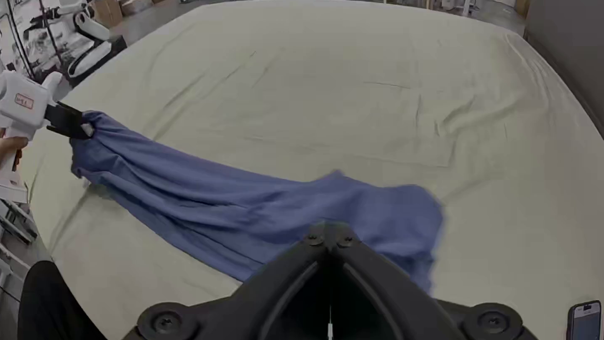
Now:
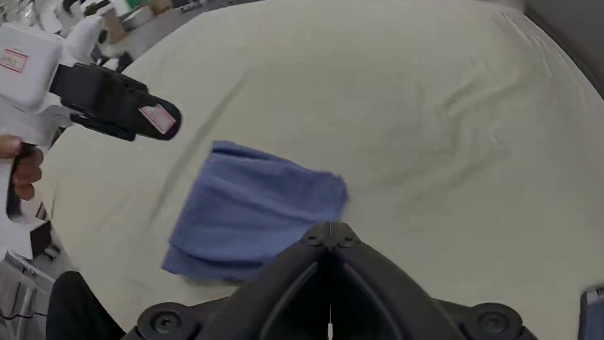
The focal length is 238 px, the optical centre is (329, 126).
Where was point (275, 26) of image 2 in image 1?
[275, 25]
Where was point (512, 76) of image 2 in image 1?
[509, 98]
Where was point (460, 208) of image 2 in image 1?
[454, 225]
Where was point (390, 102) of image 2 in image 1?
[389, 113]
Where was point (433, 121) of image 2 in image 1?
[431, 135]
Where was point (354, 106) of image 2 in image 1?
[352, 113]
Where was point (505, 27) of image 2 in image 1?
[504, 49]
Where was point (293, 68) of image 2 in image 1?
[291, 69]
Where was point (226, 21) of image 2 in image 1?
[226, 15]
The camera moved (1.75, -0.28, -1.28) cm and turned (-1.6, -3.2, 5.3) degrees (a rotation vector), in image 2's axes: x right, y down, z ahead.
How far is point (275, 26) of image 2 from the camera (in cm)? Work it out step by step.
Match in image 1: (275, 25)
Lens distortion: too large to triangulate
Depth by eye ≈ 87.3 cm
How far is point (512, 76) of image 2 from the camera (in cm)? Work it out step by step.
Match in image 1: (509, 98)
Lens distortion: too large to triangulate
Depth by eye ≈ 47.9 cm
